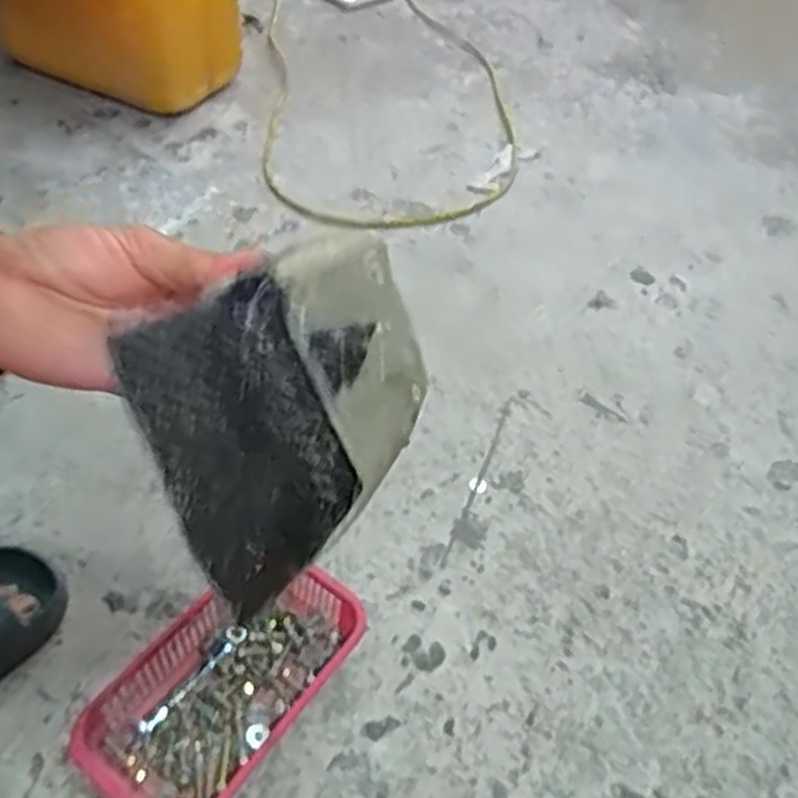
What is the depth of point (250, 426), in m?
0.29
